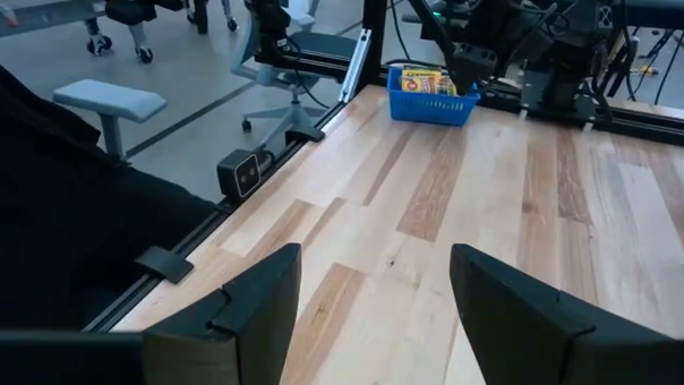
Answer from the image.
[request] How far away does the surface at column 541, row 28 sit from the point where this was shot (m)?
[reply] I'd say 0.480 metres.
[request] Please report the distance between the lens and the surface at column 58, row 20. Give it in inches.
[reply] I'd estimate 124.3 inches.
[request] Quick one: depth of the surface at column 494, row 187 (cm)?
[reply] Somewhere near 50.3 centimetres.
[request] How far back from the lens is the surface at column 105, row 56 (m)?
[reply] The depth is 3.194 metres.
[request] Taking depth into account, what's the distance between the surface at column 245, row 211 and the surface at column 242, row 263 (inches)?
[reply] Roughly 3.3 inches in a straight line.
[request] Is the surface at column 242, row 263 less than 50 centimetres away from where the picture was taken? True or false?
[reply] True.
